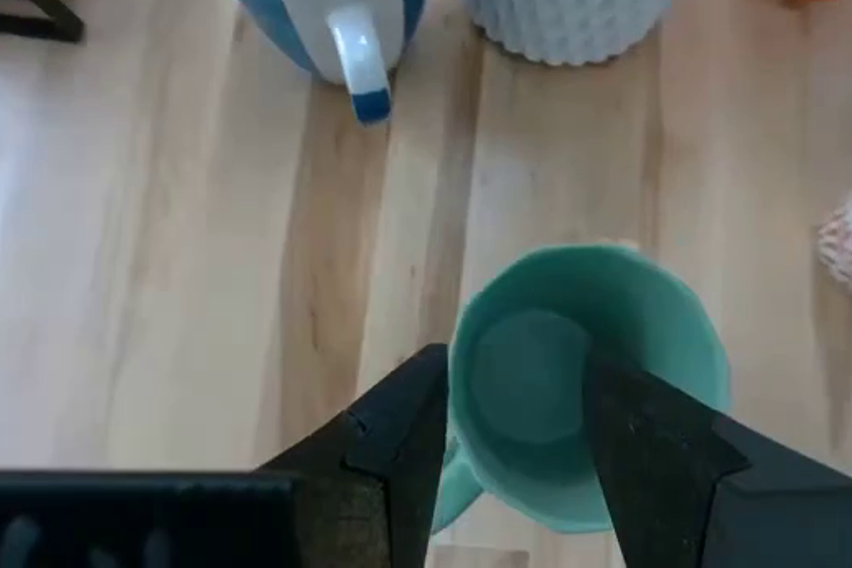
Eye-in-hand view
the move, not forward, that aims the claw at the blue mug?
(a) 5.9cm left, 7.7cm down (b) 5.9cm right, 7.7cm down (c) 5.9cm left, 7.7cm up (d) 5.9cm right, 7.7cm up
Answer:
c
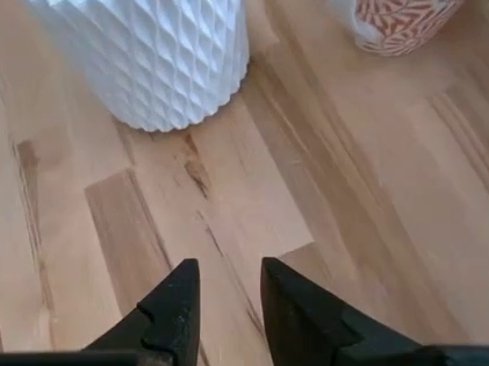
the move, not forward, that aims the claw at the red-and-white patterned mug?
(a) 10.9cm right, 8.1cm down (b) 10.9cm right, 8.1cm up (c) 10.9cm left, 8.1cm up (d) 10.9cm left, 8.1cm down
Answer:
b
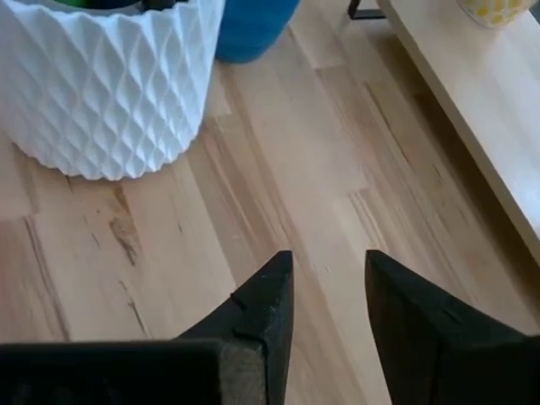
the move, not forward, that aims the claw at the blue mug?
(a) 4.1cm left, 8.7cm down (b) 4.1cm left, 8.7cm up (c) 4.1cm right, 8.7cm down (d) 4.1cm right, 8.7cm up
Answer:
b
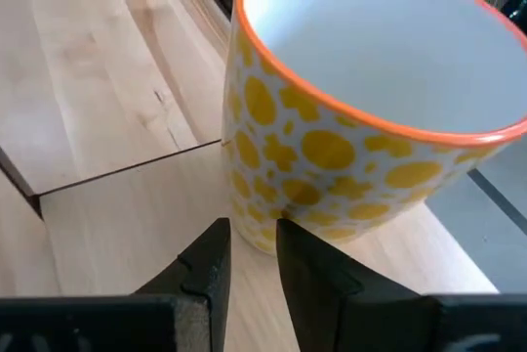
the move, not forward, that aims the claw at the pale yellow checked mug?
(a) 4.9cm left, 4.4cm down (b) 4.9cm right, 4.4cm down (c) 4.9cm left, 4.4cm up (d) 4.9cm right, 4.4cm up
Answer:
d
